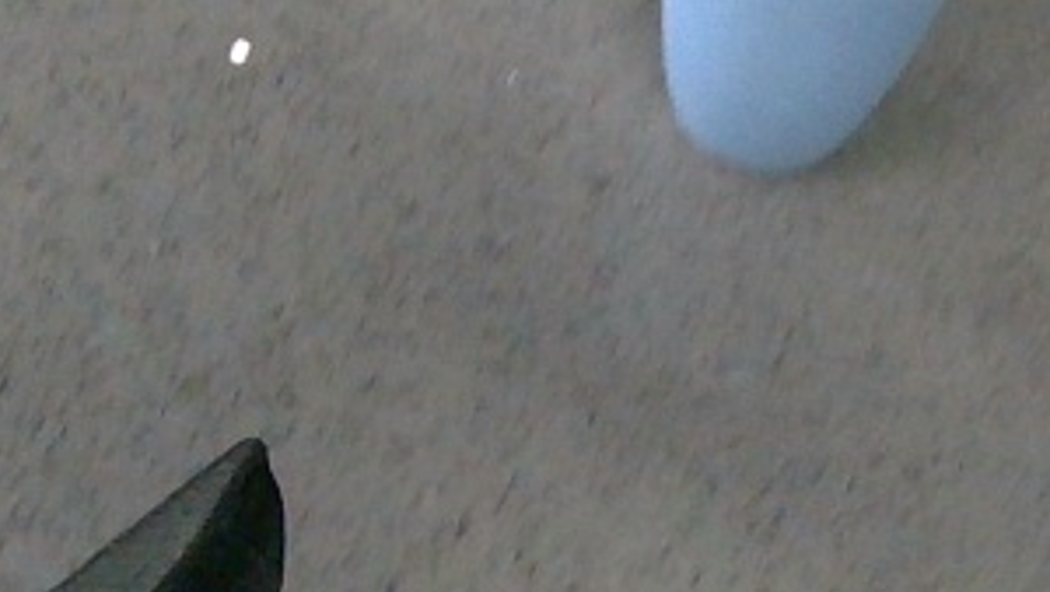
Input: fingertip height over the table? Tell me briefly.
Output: The fingertips are 212 mm off the table.
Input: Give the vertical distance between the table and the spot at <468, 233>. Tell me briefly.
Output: Measured up from the table, the spot at <468, 233> is at 0 mm.
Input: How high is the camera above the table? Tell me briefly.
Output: The lens's height over the table is 303 mm.
